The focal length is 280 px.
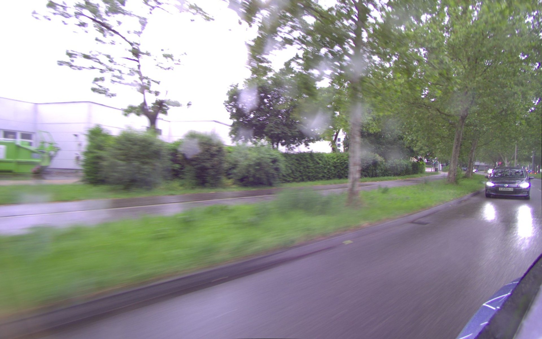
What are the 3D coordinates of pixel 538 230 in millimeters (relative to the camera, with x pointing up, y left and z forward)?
(-1490, -6490, 6706)

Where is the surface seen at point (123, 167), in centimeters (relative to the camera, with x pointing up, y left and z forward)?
(-3, 568, 1108)

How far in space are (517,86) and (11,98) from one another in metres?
35.0

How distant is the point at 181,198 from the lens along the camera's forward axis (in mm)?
10726

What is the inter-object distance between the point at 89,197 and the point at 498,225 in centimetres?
1270

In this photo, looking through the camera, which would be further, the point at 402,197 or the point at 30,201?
the point at 402,197

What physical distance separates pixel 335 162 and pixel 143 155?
17.9 meters

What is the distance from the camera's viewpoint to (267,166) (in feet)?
53.0

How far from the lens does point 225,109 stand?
78.1 feet

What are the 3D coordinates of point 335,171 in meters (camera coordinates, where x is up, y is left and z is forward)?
(-0.49, -6.21, 25.53)

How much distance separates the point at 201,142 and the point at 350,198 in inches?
294

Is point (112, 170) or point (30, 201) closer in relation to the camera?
point (30, 201)

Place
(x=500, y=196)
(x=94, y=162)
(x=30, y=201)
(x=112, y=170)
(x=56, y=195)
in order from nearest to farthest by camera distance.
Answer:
(x=30, y=201), (x=56, y=195), (x=112, y=170), (x=94, y=162), (x=500, y=196)

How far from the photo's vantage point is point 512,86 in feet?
46.7

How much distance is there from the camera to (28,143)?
25142 mm

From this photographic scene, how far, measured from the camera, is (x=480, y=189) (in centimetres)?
1785

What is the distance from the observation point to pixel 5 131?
22936 millimetres

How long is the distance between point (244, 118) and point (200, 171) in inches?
413

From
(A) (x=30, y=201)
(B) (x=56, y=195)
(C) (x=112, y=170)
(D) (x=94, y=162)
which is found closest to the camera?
(A) (x=30, y=201)

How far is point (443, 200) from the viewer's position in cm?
1158

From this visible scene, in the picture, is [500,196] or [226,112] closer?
[500,196]

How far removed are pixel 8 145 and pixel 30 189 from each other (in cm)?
1355

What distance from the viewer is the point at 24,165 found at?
20119 millimetres
